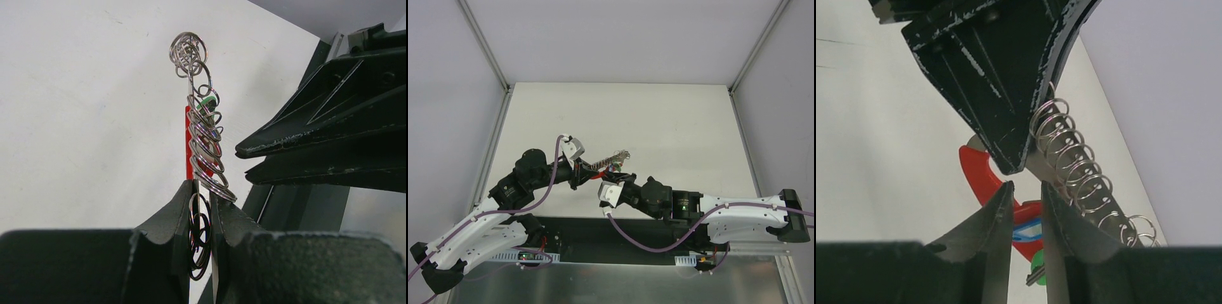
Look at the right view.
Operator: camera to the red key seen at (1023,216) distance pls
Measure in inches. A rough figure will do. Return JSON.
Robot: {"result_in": 7}
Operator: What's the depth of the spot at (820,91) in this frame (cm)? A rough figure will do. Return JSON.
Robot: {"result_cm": 37}
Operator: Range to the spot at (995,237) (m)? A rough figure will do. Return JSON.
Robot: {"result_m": 0.09}
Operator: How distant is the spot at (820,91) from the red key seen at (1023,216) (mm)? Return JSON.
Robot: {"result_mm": 325}
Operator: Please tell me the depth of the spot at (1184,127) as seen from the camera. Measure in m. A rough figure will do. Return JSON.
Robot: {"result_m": 0.69}
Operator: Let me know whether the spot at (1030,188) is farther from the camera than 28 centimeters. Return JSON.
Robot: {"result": true}
